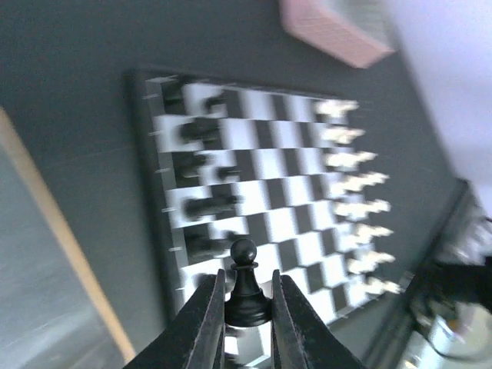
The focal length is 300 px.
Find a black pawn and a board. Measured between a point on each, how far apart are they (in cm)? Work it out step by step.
Black pawn: at (212, 101), depth: about 26.9 cm
Board: at (270, 128), depth: about 31.9 cm
Gap in the image plane: about 5.8 cm
Depth gap = 31.9 - 26.9 = 5.0 cm
Total distance = sqrt(gap in the image plane^2 + depth gap^2) = sqrt(5.8^2 + 5.0^2) = 7.7 cm
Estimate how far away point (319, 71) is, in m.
0.416
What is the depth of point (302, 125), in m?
0.350
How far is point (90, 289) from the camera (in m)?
0.211
